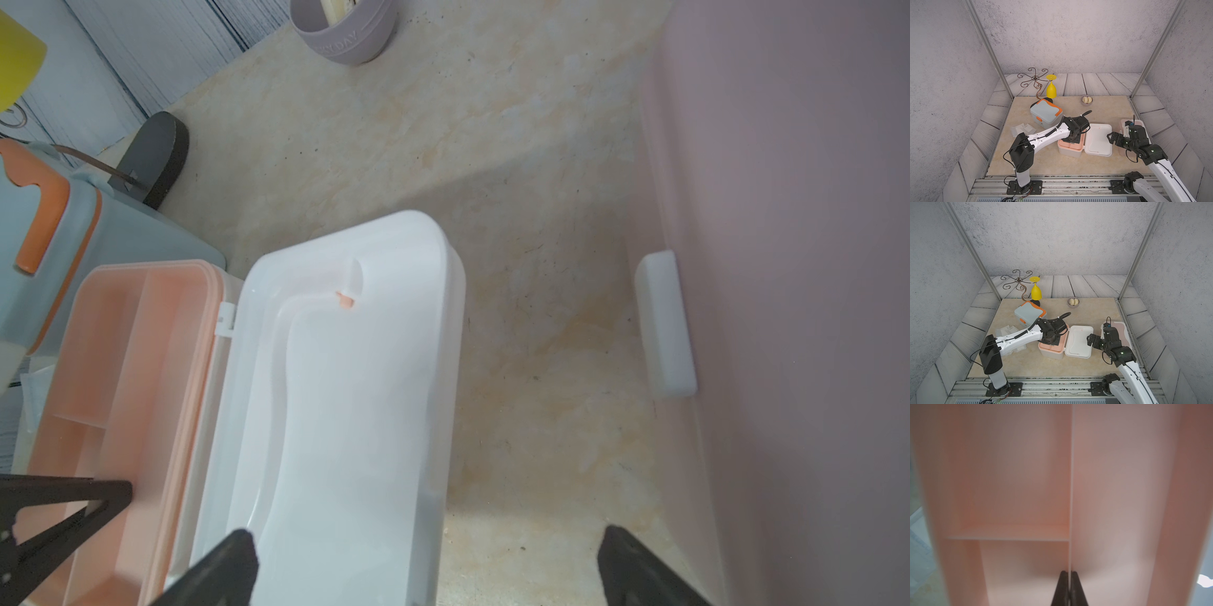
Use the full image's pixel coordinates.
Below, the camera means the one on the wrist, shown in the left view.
For alignment with the pink kit at (805, 273), how should the TCP move sideways and vertically in the tool frame? Use inches. No need to be exact.
3 inches right, then 2 inches up
Let me know the depth of the pink kit at (805, 273). Use inches. No need to be exact.
3 inches
